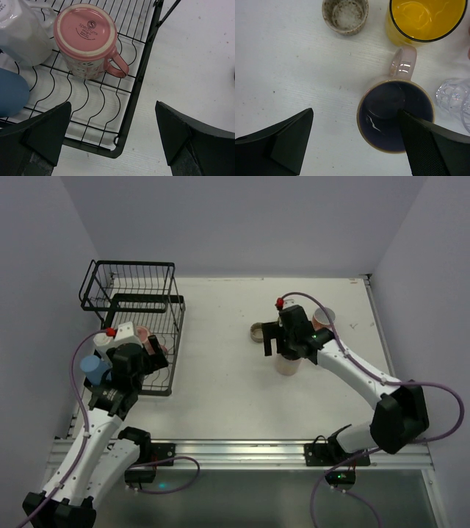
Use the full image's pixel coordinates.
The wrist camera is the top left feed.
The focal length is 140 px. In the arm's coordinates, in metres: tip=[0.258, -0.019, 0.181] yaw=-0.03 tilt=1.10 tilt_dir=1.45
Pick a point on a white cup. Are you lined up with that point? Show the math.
White cup: at (21, 33)
Going straight down, the gripper lands at: (101, 119)
Error right in the image ≈ -0.122 m
Error up in the image ≈ 0.113 m
Image right, in the arm's axes = (cos(yaw), sin(yaw)) = (cos(-0.03), sin(-0.03)) = (1.000, -0.030)
Image up, in the arm's axes = (-sin(yaw), cos(yaw)) = (0.030, 1.000)
Move = error right × image right + error up × image up = -0.122 × (1.000, -0.030) + 0.113 × (0.030, 1.000) = (-0.119, 0.117) m
Goal = tip + move = (0.258, -0.019) + (-0.119, 0.117) = (0.139, 0.098) m
Distance to move = √((-0.119)² + 0.117²) = 0.167 m
Lined up (within 0.02 m)? 0.167 ≥ 0.02, so no
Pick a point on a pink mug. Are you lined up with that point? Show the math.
Pink mug: at (86, 37)
Going straight down, the gripper lands at: (101, 119)
Error right in the image ≈ -0.031 m
Error up in the image ≈ 0.097 m
Image right, in the arm's axes = (cos(yaw), sin(yaw)) = (cos(-0.03), sin(-0.03)) = (1.000, -0.030)
Image up, in the arm's axes = (-sin(yaw), cos(yaw)) = (0.030, 1.000)
Move = error right × image right + error up × image up = -0.031 × (1.000, -0.030) + 0.097 × (0.030, 1.000) = (-0.028, 0.098) m
Goal = tip + move = (0.258, -0.019) + (-0.028, 0.098) = (0.230, 0.079) m
Distance to move = √((-0.028)² + 0.098²) = 0.102 m
Lined up (within 0.02 m)? 0.102 ≥ 0.02, so no
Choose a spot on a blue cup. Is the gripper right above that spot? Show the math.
Blue cup: at (11, 92)
Going straight down, the gripper lands at: (101, 119)
Error right in the image ≈ -0.144 m
Error up in the image ≈ 0.038 m
Image right, in the arm's axes = (cos(yaw), sin(yaw)) = (cos(-0.03), sin(-0.03)) = (1.000, -0.030)
Image up, in the arm's axes = (-sin(yaw), cos(yaw)) = (0.030, 1.000)
Move = error right × image right + error up × image up = -0.144 × (1.000, -0.030) + 0.038 × (0.030, 1.000) = (-0.143, 0.042) m
Goal = tip + move = (0.258, -0.019) + (-0.143, 0.042) = (0.115, 0.023) m
Distance to move = √((-0.143)² + 0.042²) = 0.149 m
Lined up (within 0.02 m)? 0.149 ≥ 0.02, so no
